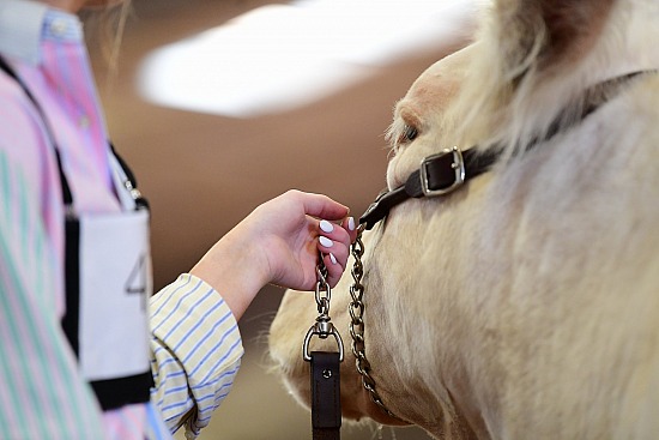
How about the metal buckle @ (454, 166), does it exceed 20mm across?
yep
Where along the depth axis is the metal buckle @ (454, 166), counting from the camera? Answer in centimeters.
117.6cm
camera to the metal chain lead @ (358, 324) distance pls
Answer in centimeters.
135.4cm
